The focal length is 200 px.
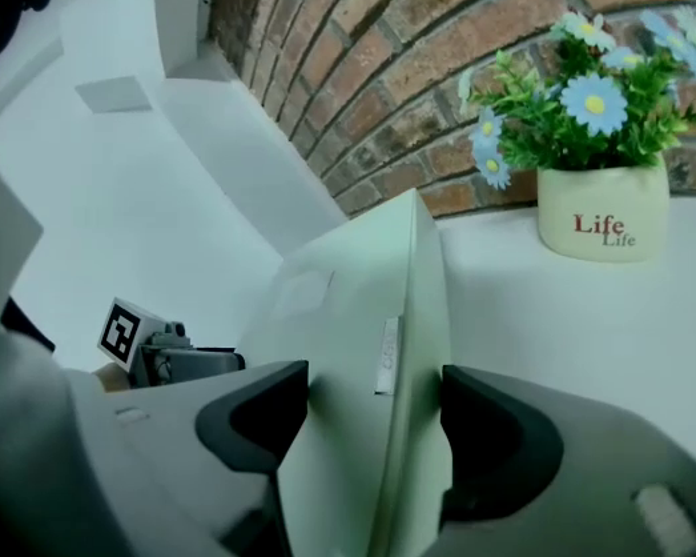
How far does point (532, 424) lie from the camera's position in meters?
0.032

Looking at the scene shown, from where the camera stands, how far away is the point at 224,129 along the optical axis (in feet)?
1.199

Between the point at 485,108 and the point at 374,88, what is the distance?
18.6 centimetres

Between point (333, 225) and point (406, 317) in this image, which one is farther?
point (333, 225)

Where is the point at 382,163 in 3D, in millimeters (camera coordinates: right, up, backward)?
(55, 193, -301)

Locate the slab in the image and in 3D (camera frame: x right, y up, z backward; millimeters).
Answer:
(354, 329), at (3, -26, -100)

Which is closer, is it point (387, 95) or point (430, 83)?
point (430, 83)

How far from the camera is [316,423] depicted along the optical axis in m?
0.086

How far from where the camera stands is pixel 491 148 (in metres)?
0.102

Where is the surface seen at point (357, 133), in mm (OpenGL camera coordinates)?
(10, 239, -287)

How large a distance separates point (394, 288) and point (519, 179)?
0.225 meters

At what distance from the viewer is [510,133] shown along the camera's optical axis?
9.3 centimetres

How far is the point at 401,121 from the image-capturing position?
0.222 metres

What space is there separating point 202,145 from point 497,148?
545 mm

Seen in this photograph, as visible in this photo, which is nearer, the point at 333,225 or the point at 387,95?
the point at 387,95

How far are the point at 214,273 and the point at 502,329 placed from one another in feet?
1.730

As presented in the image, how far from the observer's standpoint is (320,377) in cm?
9.9

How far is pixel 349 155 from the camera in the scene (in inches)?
13.27
